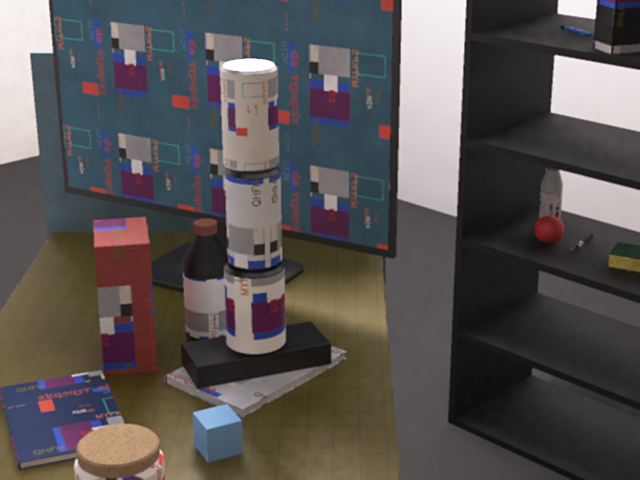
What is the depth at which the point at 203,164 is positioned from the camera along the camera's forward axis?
1707 millimetres

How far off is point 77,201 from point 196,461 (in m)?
0.766

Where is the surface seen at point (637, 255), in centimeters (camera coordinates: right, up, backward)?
(63.2, -3.1, -229.3)

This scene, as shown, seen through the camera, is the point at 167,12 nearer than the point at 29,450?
No

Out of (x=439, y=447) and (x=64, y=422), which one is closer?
(x=64, y=422)

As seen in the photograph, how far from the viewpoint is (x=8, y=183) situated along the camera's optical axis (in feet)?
14.097

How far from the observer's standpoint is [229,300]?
4.604 ft

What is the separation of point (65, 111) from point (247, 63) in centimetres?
57.0

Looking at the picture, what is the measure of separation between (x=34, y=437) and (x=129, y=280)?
0.227 metres

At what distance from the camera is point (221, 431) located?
1263mm

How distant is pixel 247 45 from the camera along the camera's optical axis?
5.256 ft

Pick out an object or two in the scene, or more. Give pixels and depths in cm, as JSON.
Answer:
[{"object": "bottle", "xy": [204, 283], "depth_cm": 149.3}]

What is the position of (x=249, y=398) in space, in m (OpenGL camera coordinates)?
(-0.085, -0.190, -1.381)

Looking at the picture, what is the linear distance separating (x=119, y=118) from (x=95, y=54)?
10.2 cm

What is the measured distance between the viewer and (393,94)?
1514 mm

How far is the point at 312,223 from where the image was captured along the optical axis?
5.391ft

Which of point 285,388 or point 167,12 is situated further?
point 167,12

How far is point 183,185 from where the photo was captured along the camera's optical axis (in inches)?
68.46
